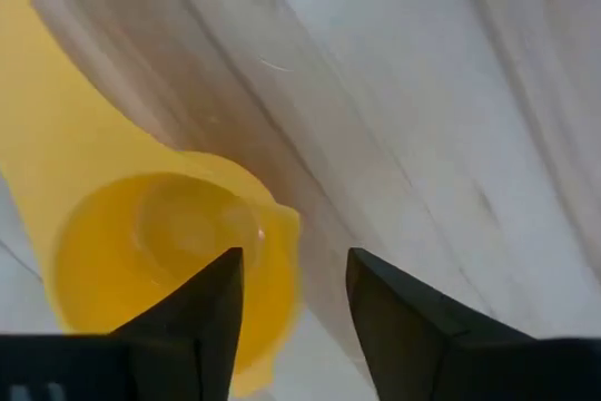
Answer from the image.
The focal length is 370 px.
The Euclidean distance from the gripper fingertips to the small yellow plastic measuring cup seen at [136, 207] is 2.7 in.
